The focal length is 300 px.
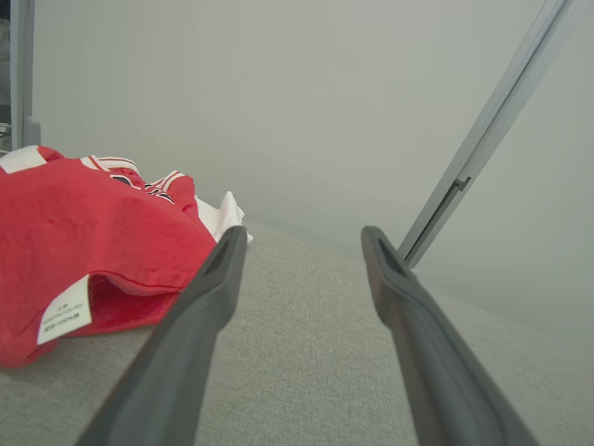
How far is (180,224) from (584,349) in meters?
0.639

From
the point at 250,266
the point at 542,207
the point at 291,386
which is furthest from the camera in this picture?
the point at 542,207

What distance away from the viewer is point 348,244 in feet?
2.464

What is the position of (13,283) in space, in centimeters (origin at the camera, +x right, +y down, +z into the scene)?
(-17.8, 3.8, 19.2)

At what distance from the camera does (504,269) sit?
2.328ft

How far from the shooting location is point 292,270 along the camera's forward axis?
0.376 m

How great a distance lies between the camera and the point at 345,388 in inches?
9.96

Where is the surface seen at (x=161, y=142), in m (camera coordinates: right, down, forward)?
(-0.318, -0.189, 0.719)

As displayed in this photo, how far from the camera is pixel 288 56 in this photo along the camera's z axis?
59.3 centimetres

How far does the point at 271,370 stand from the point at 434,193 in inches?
22.22

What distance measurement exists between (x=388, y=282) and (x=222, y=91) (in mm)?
664

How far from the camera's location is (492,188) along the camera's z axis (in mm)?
633

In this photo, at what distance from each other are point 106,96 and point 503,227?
3.159ft

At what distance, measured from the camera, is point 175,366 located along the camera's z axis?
2.48 inches

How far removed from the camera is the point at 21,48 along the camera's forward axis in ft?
2.272

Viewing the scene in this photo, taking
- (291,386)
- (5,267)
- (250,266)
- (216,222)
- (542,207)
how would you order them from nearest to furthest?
(5,267), (291,386), (250,266), (216,222), (542,207)

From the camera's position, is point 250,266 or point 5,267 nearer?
point 5,267

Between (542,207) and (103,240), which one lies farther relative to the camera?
(542,207)

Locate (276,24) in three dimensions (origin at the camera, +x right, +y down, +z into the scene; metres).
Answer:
(-0.040, -0.386, 0.572)

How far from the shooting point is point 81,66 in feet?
2.207

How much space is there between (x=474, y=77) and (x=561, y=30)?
163 mm

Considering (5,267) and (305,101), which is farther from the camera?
(305,101)

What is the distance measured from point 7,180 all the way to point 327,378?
0.286 metres
